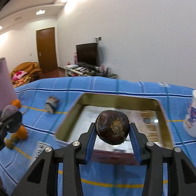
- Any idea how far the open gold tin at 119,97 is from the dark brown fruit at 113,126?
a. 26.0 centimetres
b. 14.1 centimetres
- b.
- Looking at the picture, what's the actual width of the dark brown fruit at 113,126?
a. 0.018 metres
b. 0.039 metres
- b.
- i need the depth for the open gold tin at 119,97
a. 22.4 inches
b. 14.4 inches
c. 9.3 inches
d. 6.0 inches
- c.
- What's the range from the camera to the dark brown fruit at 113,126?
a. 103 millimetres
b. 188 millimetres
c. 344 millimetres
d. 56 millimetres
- a.
